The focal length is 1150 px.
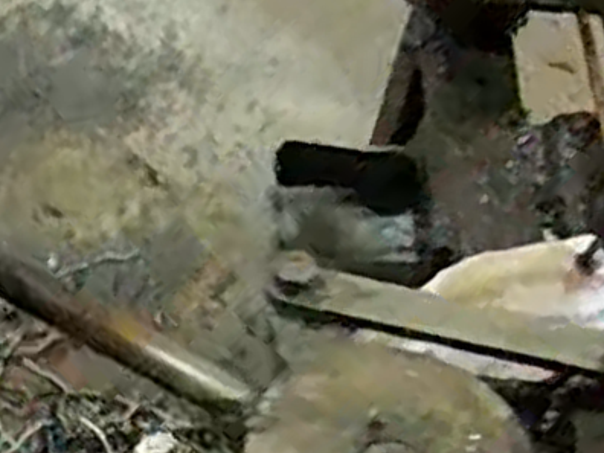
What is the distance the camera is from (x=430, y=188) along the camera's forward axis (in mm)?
723

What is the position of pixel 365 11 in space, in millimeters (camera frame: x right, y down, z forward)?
(81, -279, 1534)

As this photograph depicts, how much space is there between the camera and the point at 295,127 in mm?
1661

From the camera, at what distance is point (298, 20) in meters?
1.614

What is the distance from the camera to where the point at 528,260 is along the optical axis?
64.8cm

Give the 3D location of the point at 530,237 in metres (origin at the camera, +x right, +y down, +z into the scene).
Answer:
(0.129, 0.007, 0.668)

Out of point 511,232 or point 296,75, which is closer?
point 511,232

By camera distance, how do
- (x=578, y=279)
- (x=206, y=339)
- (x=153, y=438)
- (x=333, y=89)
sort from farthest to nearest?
(x=333, y=89)
(x=206, y=339)
(x=153, y=438)
(x=578, y=279)

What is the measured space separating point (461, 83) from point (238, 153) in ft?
2.959

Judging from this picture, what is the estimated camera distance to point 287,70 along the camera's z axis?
5.402ft

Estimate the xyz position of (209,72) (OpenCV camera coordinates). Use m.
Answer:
(-0.134, -0.223, 1.682)

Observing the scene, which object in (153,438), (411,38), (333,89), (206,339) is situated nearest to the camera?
(411,38)

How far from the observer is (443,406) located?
0.411 meters

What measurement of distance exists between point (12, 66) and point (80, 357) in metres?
0.526

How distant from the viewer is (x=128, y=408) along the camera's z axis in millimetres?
1324

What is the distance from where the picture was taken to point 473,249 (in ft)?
2.229

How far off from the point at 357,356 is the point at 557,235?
275mm

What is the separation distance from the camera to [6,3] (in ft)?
5.585

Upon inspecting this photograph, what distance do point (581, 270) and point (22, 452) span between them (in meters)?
0.833

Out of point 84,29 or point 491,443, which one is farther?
point 84,29

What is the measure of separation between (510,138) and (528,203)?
0.172ft

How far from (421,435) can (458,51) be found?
402 millimetres

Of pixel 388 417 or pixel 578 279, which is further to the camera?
pixel 578 279
